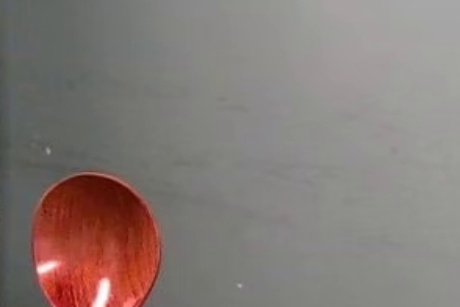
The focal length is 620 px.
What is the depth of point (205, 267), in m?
0.86
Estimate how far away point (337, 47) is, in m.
0.77
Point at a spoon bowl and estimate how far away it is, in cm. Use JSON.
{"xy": [97, 249], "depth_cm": 28.4}
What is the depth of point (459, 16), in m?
0.72
